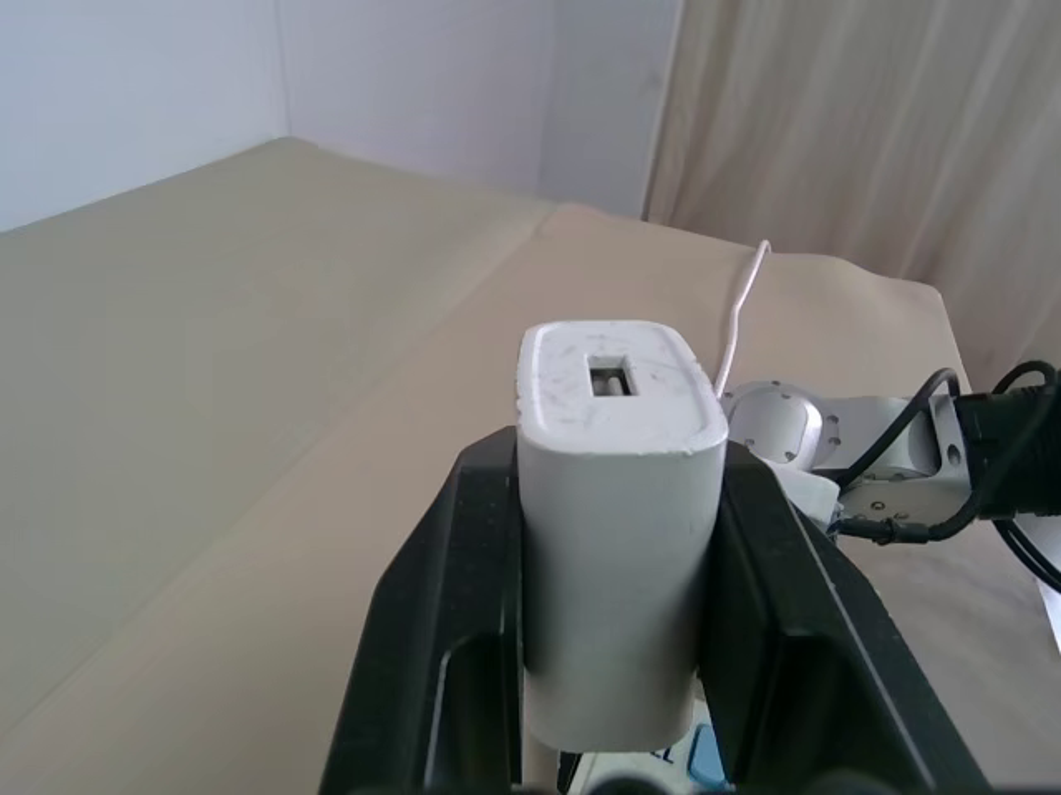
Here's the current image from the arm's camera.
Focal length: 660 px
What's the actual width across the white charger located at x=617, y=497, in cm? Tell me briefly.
To fit around the white charger located at x=617, y=497, the fingers should spread 2.0 cm.
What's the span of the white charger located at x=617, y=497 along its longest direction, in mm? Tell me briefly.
The overall length of the white charger located at x=617, y=497 works out to 55 mm.
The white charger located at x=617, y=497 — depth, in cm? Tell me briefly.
In camera coordinates, the white charger located at x=617, y=497 has a depth of 6.6 cm.
